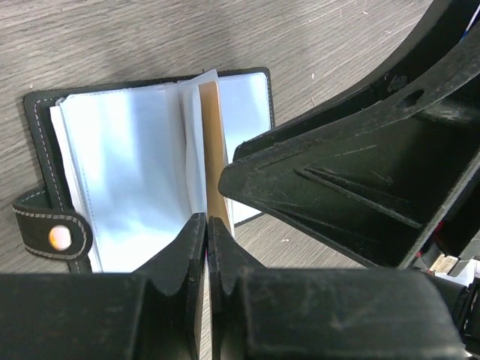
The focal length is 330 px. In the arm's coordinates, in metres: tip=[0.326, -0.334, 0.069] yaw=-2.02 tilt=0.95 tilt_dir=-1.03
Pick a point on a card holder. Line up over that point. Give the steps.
Card holder: pixel (37, 143)
Going straight down, the gripper lands at: (155, 204)
Error right in the image ≈ -0.058 m
Error up in the image ≈ 0.035 m
Image right, in the arm's axes = (cos(yaw), sin(yaw)) = (cos(-2.02), sin(-2.02)) = (-0.434, -0.901)
Image up, in the arm's axes = (-sin(yaw), cos(yaw)) = (0.901, -0.434)
Move = error right × image right + error up × image up = -0.058 × (-0.434, -0.901) + 0.035 × (0.901, -0.434) = (0.057, 0.037) m
New position = tip + move = (0.326, -0.334) + (0.057, 0.037) = (0.383, -0.297) m
Length of the move = √(0.057² + 0.037²) = 0.068 m
Already lined up (within 0.02 m)? 0.068 ≥ 0.02, so no
